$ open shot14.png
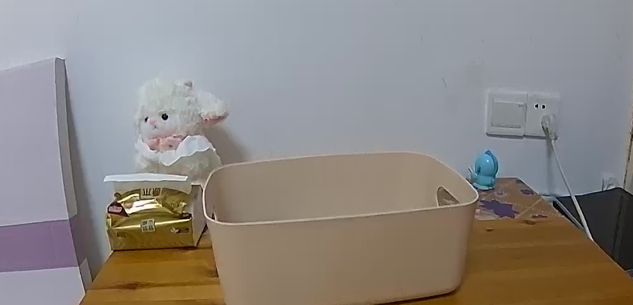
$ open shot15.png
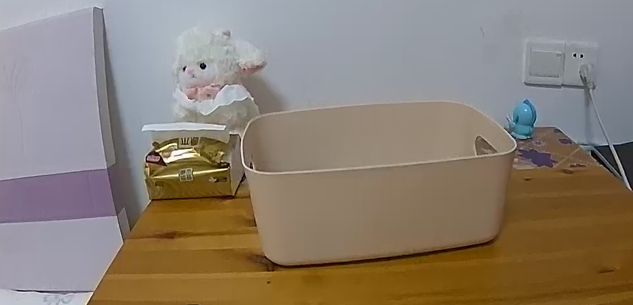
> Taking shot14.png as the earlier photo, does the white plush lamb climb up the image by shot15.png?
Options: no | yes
yes
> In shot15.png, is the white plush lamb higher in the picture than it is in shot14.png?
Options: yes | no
yes
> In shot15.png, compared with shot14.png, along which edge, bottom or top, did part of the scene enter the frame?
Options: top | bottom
bottom
